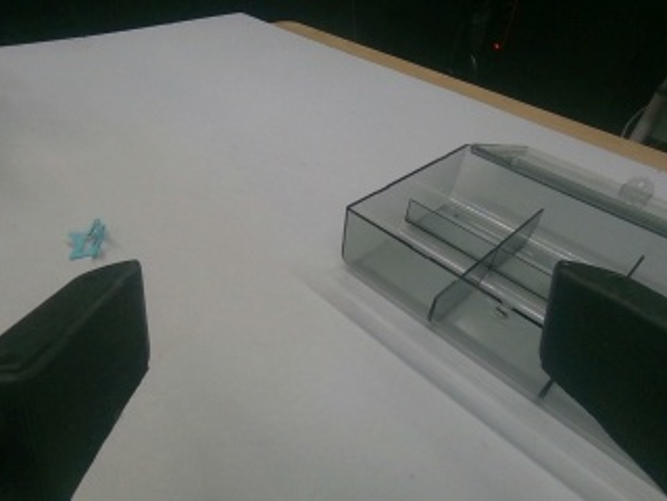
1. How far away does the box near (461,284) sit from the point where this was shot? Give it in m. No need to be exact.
0.20
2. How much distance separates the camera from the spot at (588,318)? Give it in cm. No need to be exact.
9
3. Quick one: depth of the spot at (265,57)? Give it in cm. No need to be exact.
56
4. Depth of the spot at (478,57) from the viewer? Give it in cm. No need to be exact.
209
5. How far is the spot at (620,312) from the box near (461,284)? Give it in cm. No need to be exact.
13
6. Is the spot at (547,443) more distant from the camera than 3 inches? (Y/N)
Y
